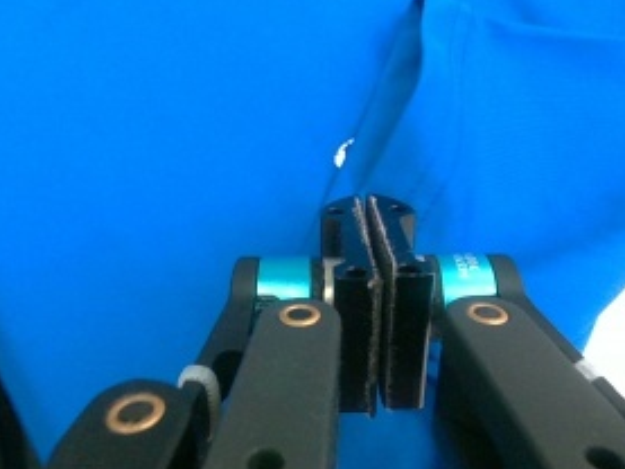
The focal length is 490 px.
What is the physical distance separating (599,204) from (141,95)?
0.14 metres

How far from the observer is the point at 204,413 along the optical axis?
0.208ft

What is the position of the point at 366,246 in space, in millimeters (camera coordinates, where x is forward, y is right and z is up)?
(92, 10, -2)

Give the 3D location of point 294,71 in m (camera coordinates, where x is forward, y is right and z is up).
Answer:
(0.154, -0.006, 0.051)

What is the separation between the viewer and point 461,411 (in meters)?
0.07

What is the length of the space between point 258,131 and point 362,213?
0.168 ft

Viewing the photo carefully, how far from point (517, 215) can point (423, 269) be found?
0.07 m

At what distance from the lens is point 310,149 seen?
0.469 feet

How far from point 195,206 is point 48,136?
0.164 ft

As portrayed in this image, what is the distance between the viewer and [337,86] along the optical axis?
15.2 centimetres

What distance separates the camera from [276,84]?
0.499 ft

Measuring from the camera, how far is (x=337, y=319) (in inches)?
2.80

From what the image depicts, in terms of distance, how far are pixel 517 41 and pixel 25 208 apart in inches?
6.27

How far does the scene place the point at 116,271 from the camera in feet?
0.42

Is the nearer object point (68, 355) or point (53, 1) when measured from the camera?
point (68, 355)

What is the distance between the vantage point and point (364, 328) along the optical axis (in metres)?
0.08

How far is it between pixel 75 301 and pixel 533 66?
0.15 metres

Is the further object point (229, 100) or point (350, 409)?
point (229, 100)

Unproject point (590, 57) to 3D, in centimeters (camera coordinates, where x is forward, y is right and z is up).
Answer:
(16.0, 9.0, 5.8)

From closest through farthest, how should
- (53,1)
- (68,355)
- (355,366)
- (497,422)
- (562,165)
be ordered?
(497,422)
(355,366)
(68,355)
(562,165)
(53,1)

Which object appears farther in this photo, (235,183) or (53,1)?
(53,1)

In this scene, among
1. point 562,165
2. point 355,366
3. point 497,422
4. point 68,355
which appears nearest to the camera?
point 497,422

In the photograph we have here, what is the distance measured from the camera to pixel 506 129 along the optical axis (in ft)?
0.48
